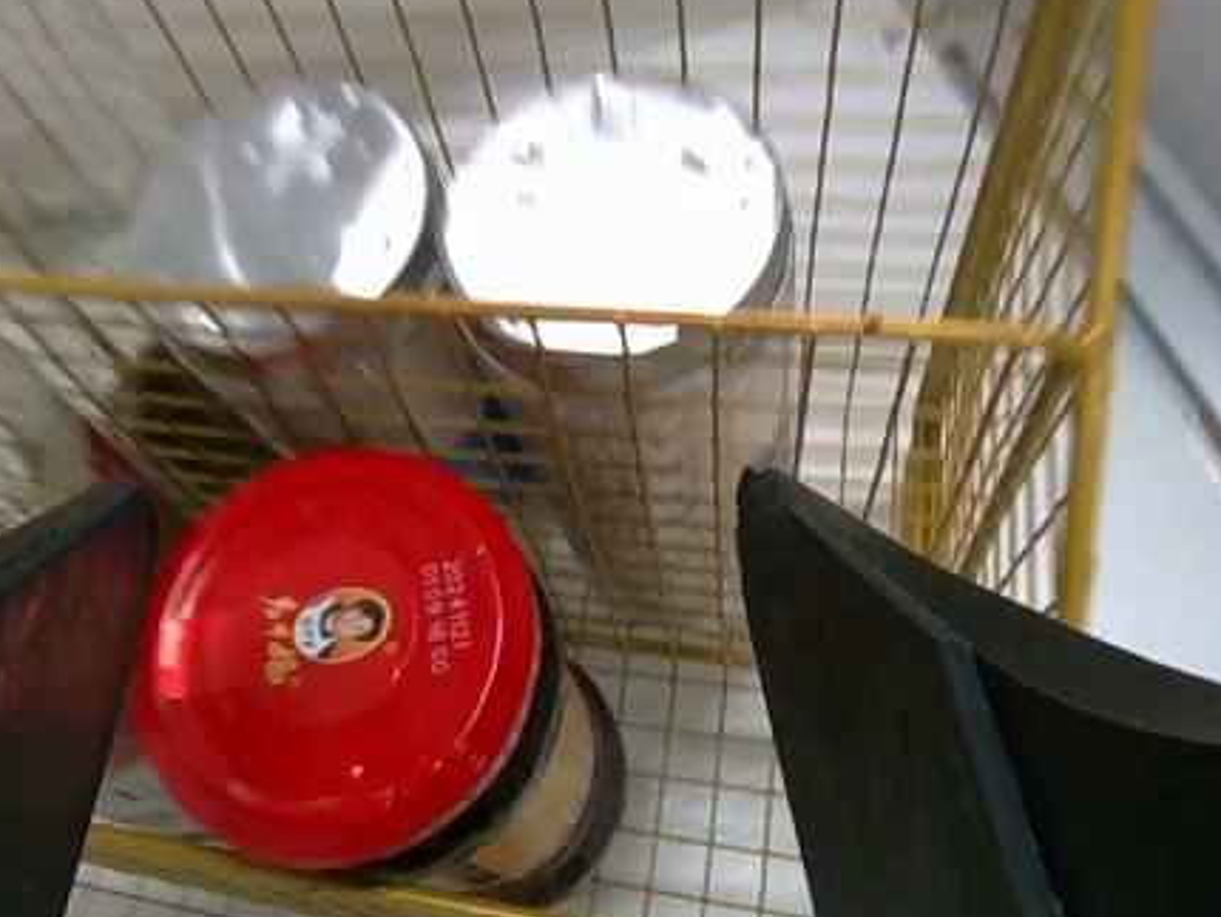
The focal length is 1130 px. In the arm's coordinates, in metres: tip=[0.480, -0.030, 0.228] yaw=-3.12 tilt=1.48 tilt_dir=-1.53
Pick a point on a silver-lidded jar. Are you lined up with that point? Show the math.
Silver-lidded jar: pixel (626, 197)
Going straight down, the gripper lands at: (491, 585)
Gap right in the picture ≈ 0.027 m
Gap up in the picture ≈ 0.058 m
Picture right, in the arm's axes = (cos(yaw), sin(yaw)) = (cos(-3.12), sin(-3.12)) = (-1.000, -0.022)
Picture up, in the arm's axes = (-sin(yaw), cos(yaw)) = (0.022, -1.000)
Move = gap right * picture right + gap up * picture up = 0.027 * (-1.000, -0.022) + 0.058 * (0.022, -1.000) = (-0.026, -0.059) m
New position = tip + move = (0.480, -0.030) + (-0.026, -0.059) = (0.454, -0.089) m
Length of the move = sqrt((-0.026)^2 + (-0.059)^2) = 0.064 m
Lined up (within 0.02 m)? 0.064 >= 0.02, so no
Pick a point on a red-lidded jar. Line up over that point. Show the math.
Red-lidded jar: pixel (359, 694)
Going straight down, the gripper lands at: (491, 585)
Gap right in the picture ≈ -0.021 m
Gap up in the picture ≈ -0.016 m
Picture right, in the arm's axes = (cos(yaw), sin(yaw)) = (cos(-3.12), sin(-3.12)) = (-1.000, -0.022)
Picture up, in the arm's axes = (-sin(yaw), cos(yaw)) = (0.022, -1.000)
Move = gap right * picture right + gap up * picture up = -0.021 * (-1.000, -0.022) + (-0.016) * (0.022, -1.000) = (0.021, 0.016) m
New position = tip + move = (0.480, -0.030) + (0.021, 0.016) = (0.501, -0.014) m
Length of the move = sqrt(0.021^2 + 0.016^2) = 0.026 m
Lined up before the move (within 0.02 m)? 0.026 >= 0.02, so no
